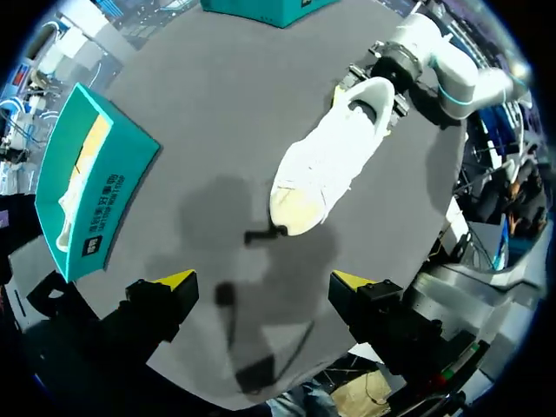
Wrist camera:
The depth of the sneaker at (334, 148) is 0.222 meters.
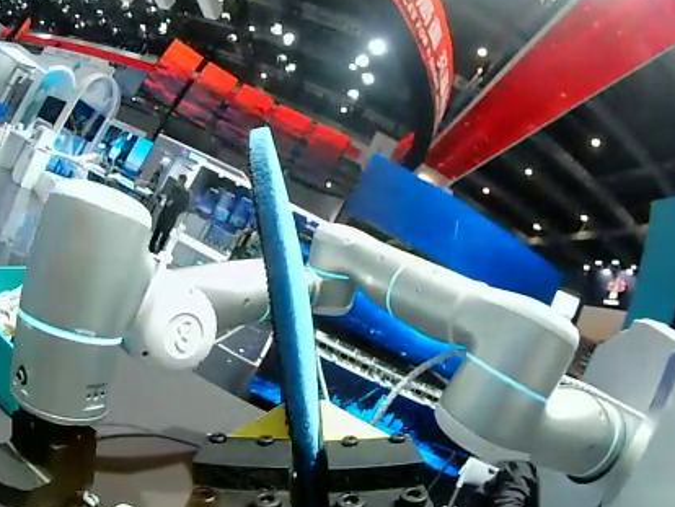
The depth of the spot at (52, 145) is 3.822 meters.
